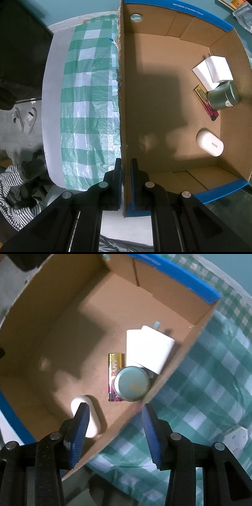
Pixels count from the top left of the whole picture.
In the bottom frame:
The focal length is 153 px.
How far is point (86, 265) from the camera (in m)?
0.235
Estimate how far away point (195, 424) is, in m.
0.226
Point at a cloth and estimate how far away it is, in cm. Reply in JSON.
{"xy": [221, 368], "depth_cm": 22.0}
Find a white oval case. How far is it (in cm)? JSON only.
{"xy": [93, 423], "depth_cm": 23.8}
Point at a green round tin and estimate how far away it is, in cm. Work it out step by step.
Location: (131, 384)
Edge pixels: (118, 396), (144, 370)
Span in the image = sqrt((144 - 118)**2 + (396 - 370)**2) = 37 px
Real span ~ 4.5 cm
Distance from the camera = focal length * real span / span in the image = 153 * 4.5 / 37 = 18.6 cm
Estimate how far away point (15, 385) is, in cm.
25.6
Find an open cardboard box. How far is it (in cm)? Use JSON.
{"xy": [63, 323], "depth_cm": 28.3}
